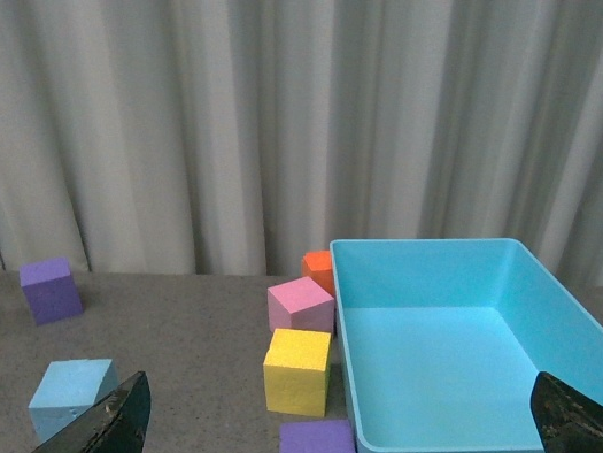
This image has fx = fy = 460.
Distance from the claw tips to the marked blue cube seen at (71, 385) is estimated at 388 millimetres.
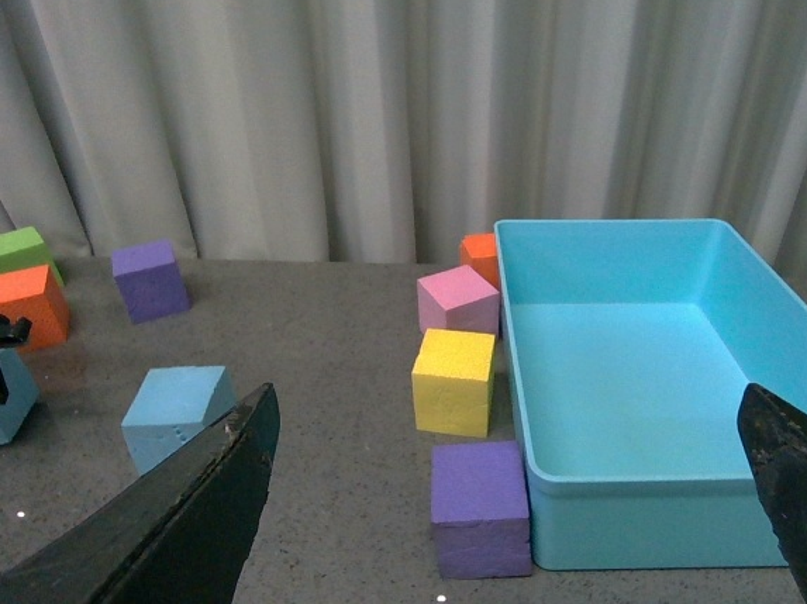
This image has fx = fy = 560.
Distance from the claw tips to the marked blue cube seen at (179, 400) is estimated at 384 millimetres.
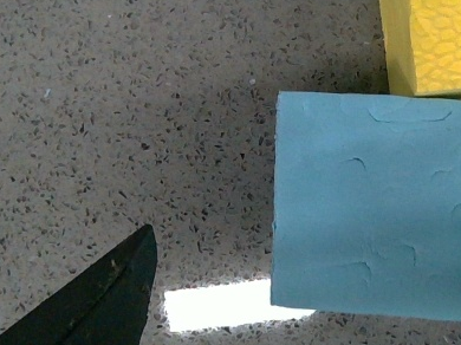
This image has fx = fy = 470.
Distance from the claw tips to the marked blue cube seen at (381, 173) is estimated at 22 millimetres.
